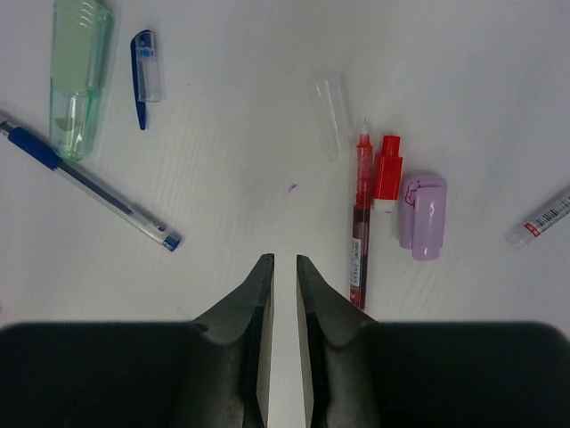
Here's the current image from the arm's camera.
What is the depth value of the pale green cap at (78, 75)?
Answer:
18.2 centimetres
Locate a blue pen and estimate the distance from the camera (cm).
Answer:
(90, 186), 20.8 centimetres
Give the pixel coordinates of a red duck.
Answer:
I'd need a view that shows the red duck, and this one doesn't.
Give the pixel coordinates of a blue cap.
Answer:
(144, 75)
